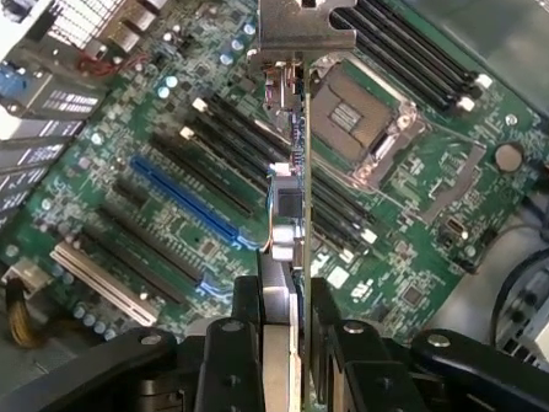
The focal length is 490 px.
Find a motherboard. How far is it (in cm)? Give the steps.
Pixel: (145, 223)
Edge pixels: (117, 73), (445, 298)
Span in the image = √((445 - 117)² + (298 - 73)²) = 398 px
True span ≈ 28.8 cm
Depth = focal length · true span / span in the image = 490 · 28.8 / 398 = 35.5 cm
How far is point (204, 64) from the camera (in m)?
0.34
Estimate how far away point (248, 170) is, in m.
0.34
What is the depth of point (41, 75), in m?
0.23
